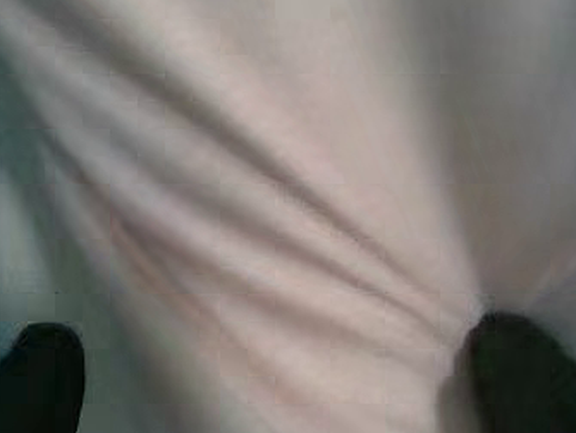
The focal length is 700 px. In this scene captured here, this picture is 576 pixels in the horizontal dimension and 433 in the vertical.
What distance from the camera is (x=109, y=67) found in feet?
0.296

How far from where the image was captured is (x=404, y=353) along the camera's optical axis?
10.0 cm

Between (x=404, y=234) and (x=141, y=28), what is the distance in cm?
4.5

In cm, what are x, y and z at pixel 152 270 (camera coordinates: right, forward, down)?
(-1.9, 9.8, 0.8)

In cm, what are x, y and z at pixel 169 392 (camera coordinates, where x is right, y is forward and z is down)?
(-1.7, 9.6, 2.5)

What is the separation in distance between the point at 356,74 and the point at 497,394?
0.045m

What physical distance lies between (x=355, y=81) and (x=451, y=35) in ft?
0.042

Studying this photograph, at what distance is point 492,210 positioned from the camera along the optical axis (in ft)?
0.327

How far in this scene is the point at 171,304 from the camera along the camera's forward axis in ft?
0.317

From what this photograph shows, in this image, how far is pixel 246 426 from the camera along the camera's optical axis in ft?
0.299

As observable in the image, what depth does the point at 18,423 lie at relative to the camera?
0.251ft

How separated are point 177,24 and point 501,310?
0.060 meters

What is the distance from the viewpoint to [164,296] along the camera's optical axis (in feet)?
0.319

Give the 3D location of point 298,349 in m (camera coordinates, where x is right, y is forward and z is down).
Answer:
(0.001, 0.097, 0.019)

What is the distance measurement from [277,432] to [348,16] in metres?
0.054

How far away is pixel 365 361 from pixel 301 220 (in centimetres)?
2.2

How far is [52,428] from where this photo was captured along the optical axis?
8.3 centimetres

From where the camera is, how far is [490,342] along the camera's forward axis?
0.305 ft
